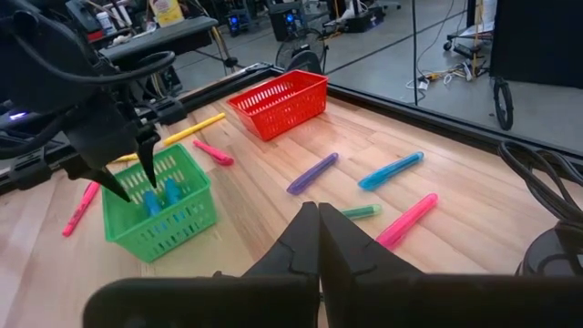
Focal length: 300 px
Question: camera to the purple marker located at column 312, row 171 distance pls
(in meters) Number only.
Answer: 0.369

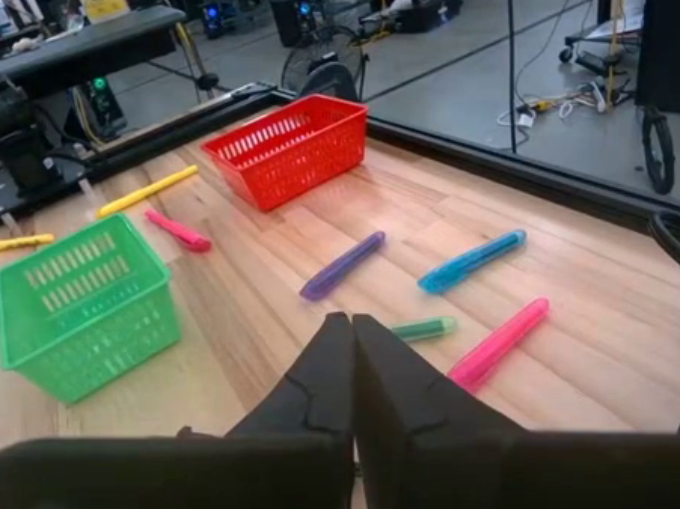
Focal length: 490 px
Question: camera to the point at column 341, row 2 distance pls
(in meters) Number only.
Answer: 5.641

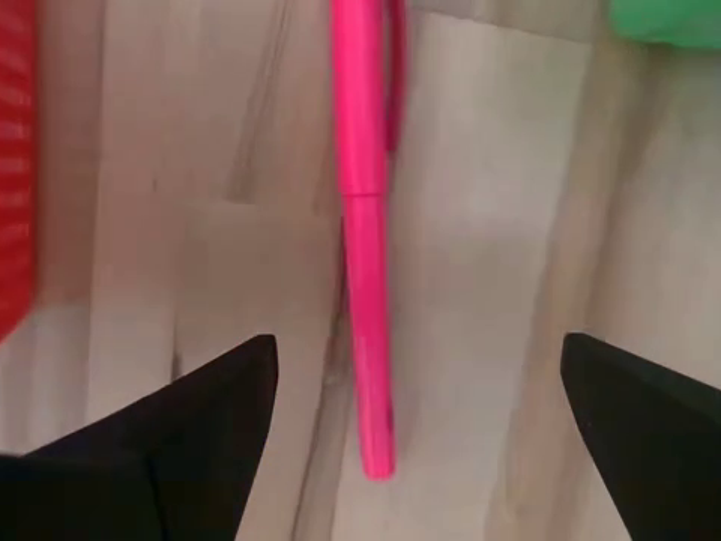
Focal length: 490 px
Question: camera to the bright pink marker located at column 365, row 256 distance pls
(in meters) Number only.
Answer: 0.116

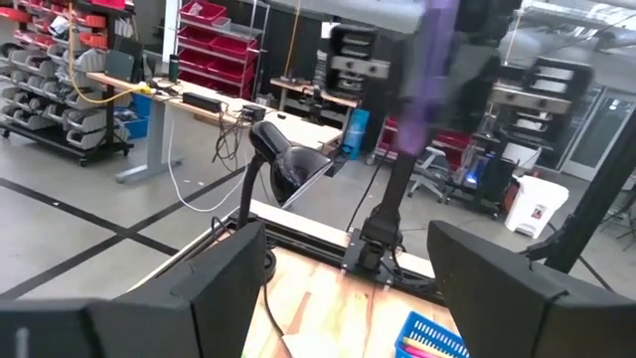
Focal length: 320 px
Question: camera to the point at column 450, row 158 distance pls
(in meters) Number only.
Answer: 3.827

